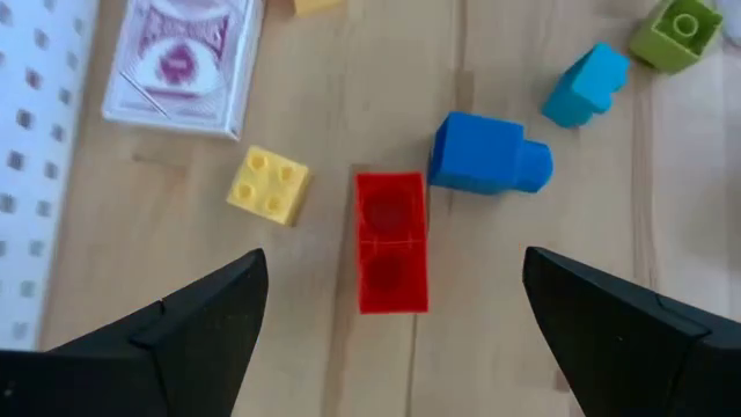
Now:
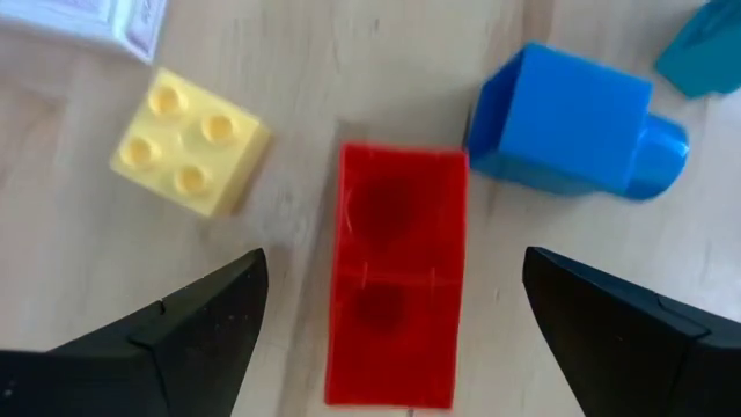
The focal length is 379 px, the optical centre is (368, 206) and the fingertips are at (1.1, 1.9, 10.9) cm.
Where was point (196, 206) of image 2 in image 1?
[276, 218]
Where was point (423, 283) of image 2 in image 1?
[406, 244]
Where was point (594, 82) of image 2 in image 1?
[489, 128]
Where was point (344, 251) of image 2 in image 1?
[362, 232]
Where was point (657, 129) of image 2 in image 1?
[530, 149]
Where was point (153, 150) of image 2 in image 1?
[252, 189]
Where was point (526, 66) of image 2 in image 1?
[450, 124]
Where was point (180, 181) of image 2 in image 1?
[267, 204]
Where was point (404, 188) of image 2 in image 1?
[391, 195]
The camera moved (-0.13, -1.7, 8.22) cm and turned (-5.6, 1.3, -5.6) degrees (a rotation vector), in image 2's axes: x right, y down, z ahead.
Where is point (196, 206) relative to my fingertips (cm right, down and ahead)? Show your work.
In image 1: (276, 218)
Lens distortion: small
Corrected for the turn = (276, 218) rotated by (5.6, -1.3, 5.6) degrees = (268, 171)
Shift in x = 268 - 196 = 72 px
Pixels from centre = 268 - 368 = -100 px
Depth = (focal length * move right - pixels from centre * move ahead) / shift = (379 * (-0.13) - (-100) * 8.22) / 72 = (-49.27 - (-822)) / 72 = 772.73 / 72 = 10.7 cm
Right of the camera = (x - centre x) * depth / focal length = (196 - 368) * 10.7 / 379 = -4.9 cm
Down from the camera = (y - centre y) * depth / focal length = (206 - 206) * 10.7 / 379 = 0.0 cm
From the fingertips = (right, down, depth) - fingertips = (-4.9, 0.0, 10.7) - (1.1, 1.9, 10.9) = (-6.0, -1.9, -0.2) cm
Would the fingertips close on that exact spot? no
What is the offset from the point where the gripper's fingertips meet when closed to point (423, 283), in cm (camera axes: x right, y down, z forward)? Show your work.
In image 1: (406, 244)
Lens distortion: small
Corrected for the turn = (406, 244) rotated by (5.6, -1.3, 5.6) degrees = (395, 210)
Shift in y = 210 - 283 = -73 px
Pixels from centre = 210 - 206 = 4 px
Depth = (focal length * move down - pixels from centre * move ahead) / shift = (379 * (-1.7) - 4 * 8.22) / (-73) = (-644.3 - 32.88) / (-73) = -677.18 / (-73) = 9.3 cm
Right of the camera = (x - centre x) * depth / focal length = (423 - 368) * 9.3 / 379 = 1.3 cm
Down from the camera = (y - centre y) * depth / focal length = (283 - 206) * 9.3 / 379 = 1.9 cm
From the fingertips = (right, down, depth) - fingertips = (1.3, 1.9, 9.3) - (1.1, 1.9, 10.9) = (0.2, 0.0, -1.6) cm
Would the fingertips close on that exact spot? yes
